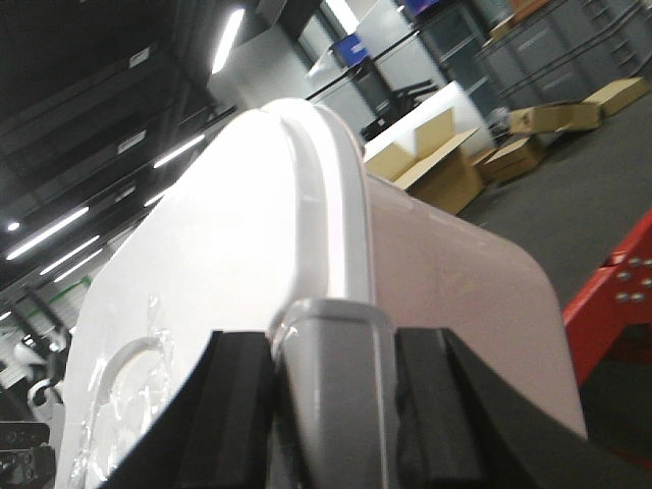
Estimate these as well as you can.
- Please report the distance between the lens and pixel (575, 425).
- It's about 224 mm away.
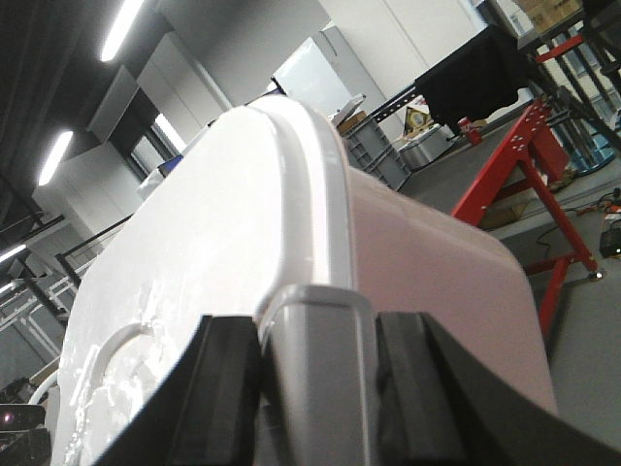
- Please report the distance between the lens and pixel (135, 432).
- It's about 74 mm away.
